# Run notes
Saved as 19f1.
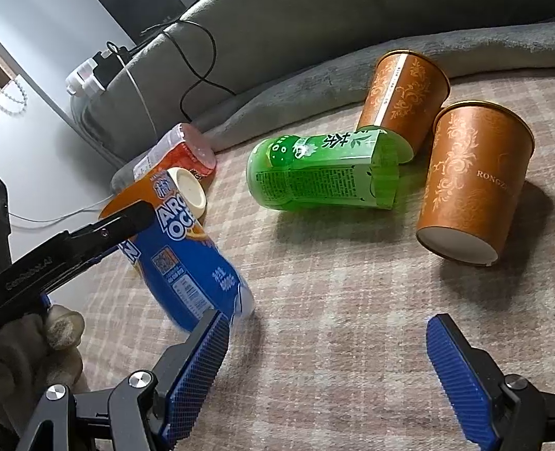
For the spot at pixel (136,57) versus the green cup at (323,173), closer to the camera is the green cup at (323,173).
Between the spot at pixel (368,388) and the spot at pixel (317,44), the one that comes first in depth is the spot at pixel (368,388).
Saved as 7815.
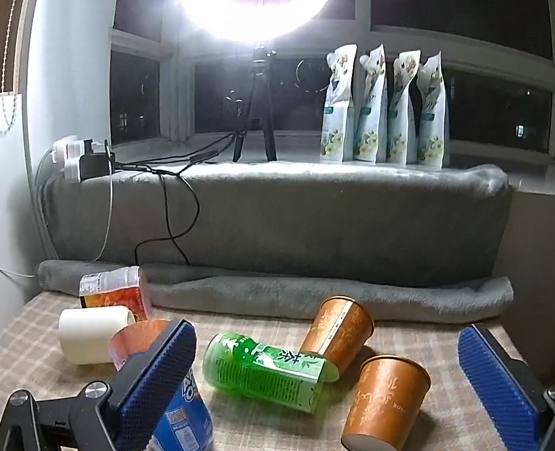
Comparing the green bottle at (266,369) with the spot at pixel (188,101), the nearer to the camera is the green bottle at (266,369).
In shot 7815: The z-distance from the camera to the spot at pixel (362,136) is 56.9 cm.
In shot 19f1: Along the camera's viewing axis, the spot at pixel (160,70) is 41.9 cm out.
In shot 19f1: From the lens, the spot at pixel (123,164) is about 63.3 cm away.
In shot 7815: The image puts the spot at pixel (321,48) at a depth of 102.6 cm.
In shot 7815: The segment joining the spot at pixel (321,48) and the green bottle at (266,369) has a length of 109.6 cm.
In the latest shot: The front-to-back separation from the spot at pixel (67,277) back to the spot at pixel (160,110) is 66.0 cm.
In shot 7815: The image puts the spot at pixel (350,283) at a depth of 42.5 cm.
